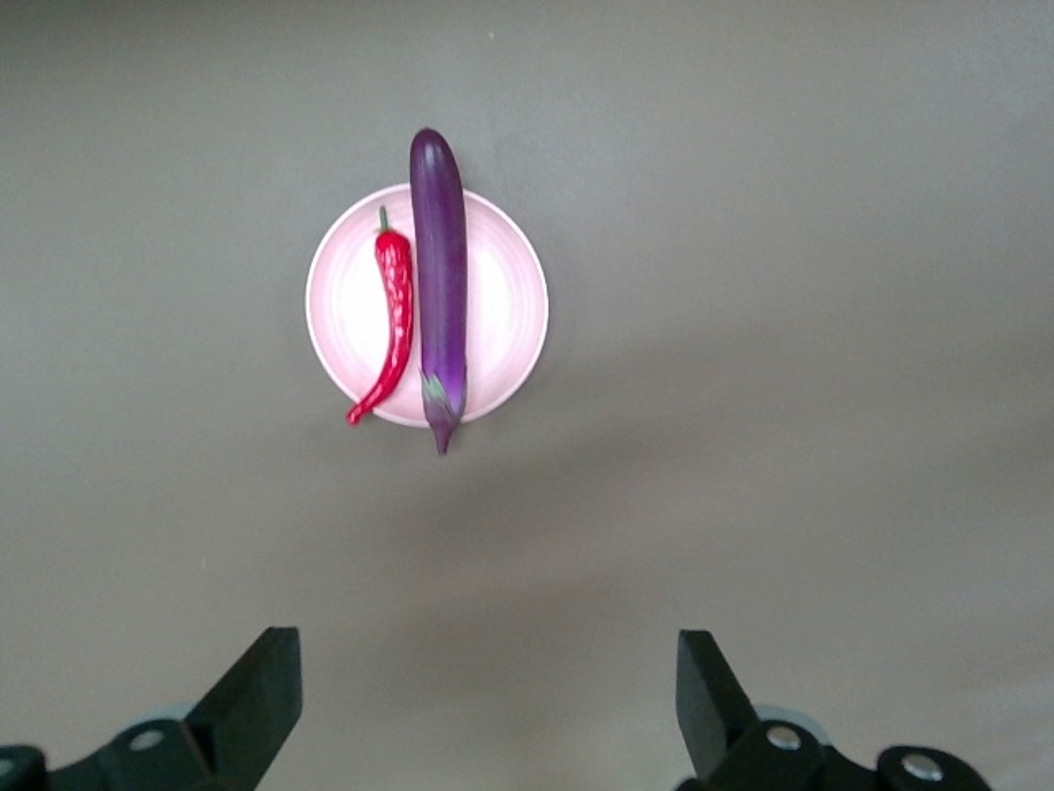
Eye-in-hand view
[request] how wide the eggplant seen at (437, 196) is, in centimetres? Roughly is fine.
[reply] It's about 4 centimetres across.
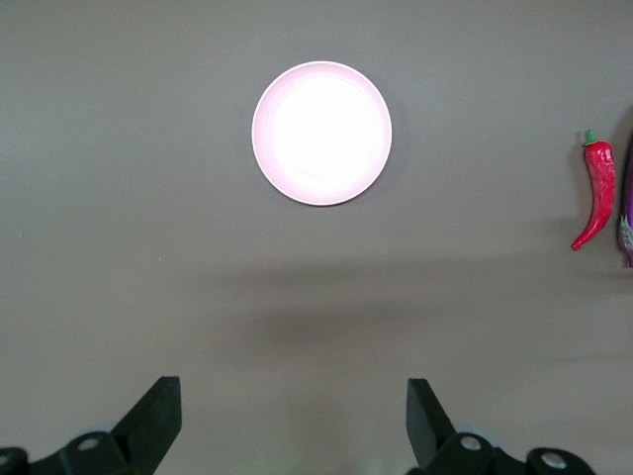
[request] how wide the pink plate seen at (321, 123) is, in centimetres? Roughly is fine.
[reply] It's about 20 centimetres across.
